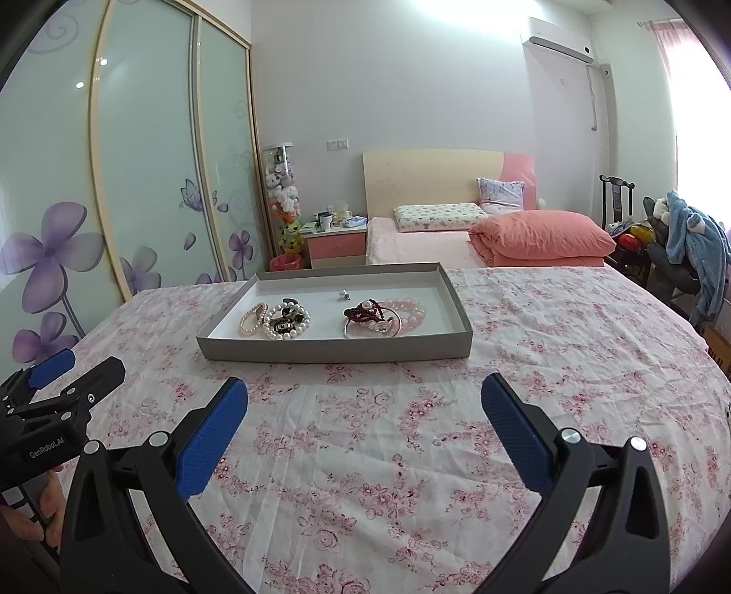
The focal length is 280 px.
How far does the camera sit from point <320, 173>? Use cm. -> 215.3 centimetres
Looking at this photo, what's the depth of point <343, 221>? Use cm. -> 211.2 centimetres
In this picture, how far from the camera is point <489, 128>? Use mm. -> 1904 millimetres
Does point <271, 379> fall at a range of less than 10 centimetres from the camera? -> No
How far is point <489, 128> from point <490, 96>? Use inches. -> 12.4 inches
